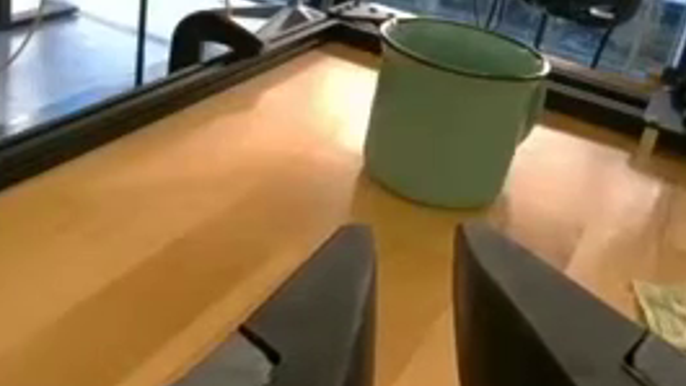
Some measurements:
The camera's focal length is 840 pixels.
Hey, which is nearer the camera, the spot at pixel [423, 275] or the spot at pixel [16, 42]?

The spot at pixel [423, 275].

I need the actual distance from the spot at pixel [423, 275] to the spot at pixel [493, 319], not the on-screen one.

387 millimetres.

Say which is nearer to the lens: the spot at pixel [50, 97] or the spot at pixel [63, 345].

The spot at pixel [63, 345].

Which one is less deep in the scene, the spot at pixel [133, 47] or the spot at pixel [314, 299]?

The spot at pixel [314, 299].

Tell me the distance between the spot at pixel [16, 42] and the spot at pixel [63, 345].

2915 millimetres.

